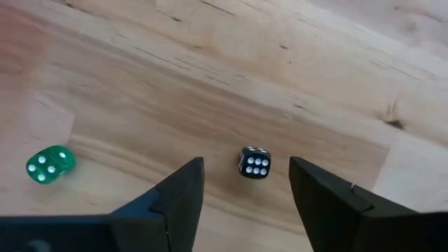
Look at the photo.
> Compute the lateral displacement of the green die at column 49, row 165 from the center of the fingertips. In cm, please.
left 9.4 cm
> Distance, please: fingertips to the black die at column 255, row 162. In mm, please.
4 mm
